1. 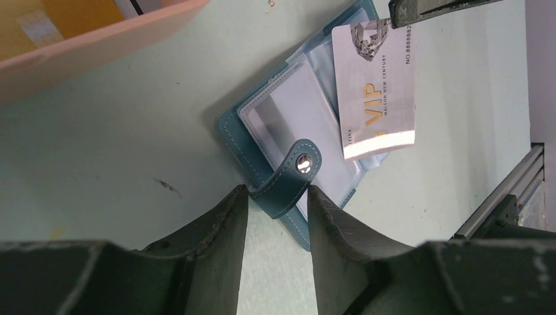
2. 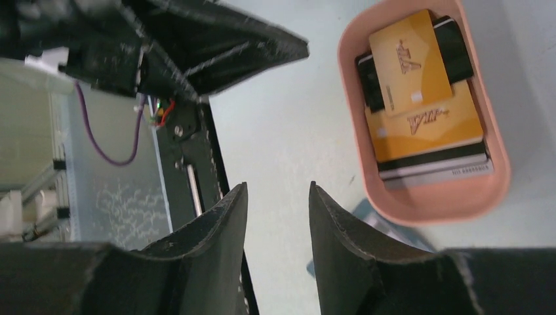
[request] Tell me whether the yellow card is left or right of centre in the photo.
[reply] right
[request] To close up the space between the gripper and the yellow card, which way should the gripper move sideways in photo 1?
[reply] left
